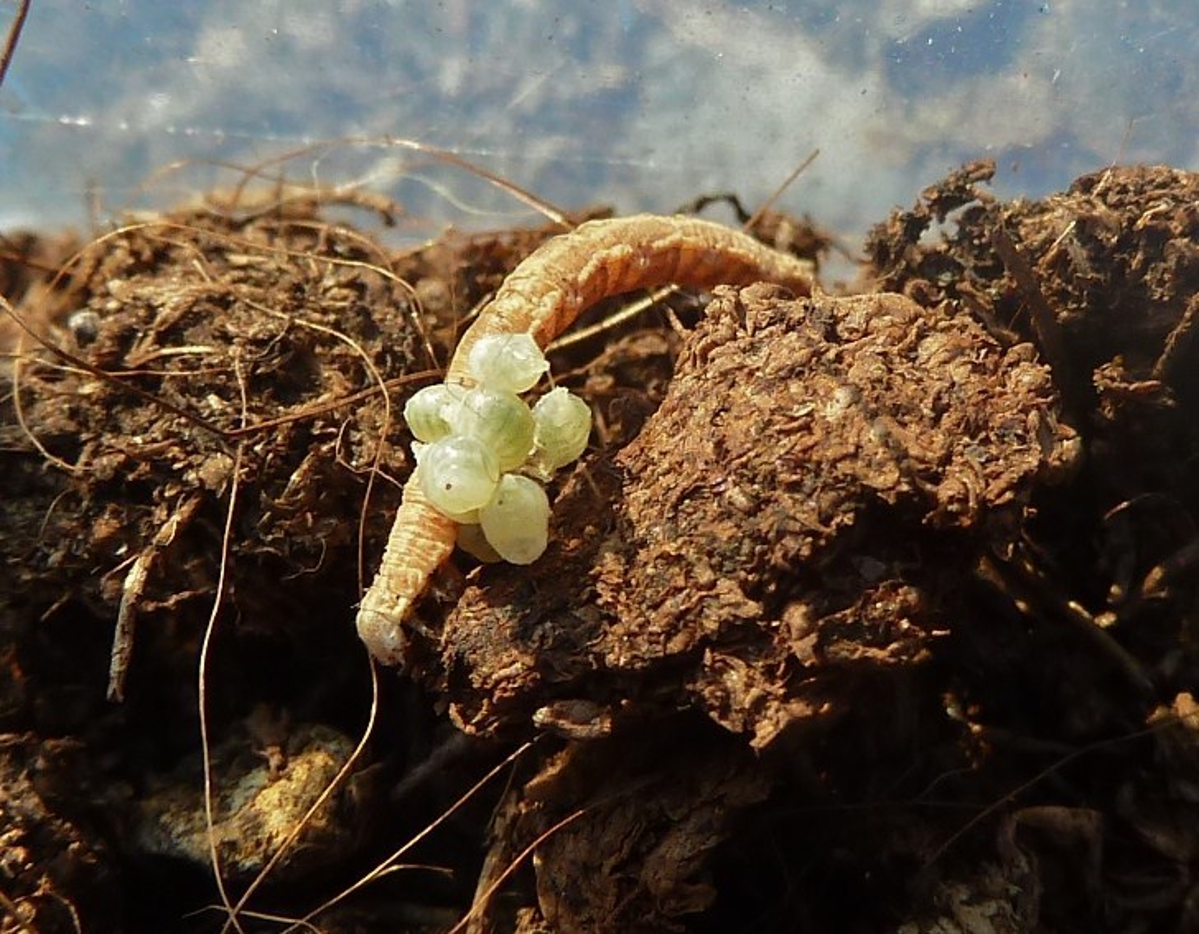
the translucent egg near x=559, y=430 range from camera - 0.032m
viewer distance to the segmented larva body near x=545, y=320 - 0.036m
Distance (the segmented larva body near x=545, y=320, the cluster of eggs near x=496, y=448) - 0.007m
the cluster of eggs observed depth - 0.030m
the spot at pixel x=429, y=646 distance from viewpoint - 0.032m
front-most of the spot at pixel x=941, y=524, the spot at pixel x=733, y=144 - The spot at pixel x=941, y=524
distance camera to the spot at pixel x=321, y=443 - 0.037m
